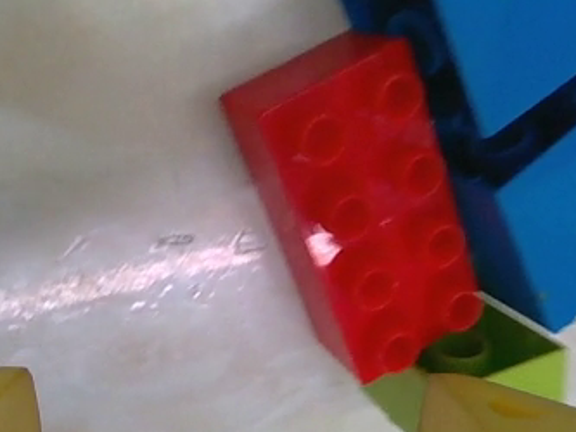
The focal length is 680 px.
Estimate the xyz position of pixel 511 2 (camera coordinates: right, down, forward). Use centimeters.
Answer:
(3.7, -3.6, 11.4)

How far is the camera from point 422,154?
0.127 metres

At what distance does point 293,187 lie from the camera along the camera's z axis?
12.0 cm

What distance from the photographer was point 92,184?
0.406 ft

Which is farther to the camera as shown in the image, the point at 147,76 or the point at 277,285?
the point at 277,285

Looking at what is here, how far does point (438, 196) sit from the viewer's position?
0.132 meters

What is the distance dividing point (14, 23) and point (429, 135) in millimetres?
76

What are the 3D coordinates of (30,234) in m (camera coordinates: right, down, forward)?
(-0.047, 0.003, 0.122)

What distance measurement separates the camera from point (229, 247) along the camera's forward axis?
0.141 metres

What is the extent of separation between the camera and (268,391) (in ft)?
0.517

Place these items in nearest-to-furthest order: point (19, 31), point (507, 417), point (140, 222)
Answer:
point (507, 417) < point (19, 31) < point (140, 222)

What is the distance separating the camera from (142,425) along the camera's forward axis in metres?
0.146

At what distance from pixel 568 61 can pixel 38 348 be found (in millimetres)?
111

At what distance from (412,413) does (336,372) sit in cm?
2.2

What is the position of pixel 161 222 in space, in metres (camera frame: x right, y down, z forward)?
(-0.025, 0.001, 0.133)

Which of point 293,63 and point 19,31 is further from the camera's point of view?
point 293,63

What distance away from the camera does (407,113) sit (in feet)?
0.404

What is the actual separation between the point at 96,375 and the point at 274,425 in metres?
0.046

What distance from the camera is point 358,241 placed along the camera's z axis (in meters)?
0.127

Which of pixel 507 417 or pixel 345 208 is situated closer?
pixel 507 417

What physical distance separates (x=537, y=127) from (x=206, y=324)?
0.253ft

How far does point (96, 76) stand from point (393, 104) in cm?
5.4

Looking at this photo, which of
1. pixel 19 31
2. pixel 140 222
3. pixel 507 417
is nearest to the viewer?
pixel 507 417
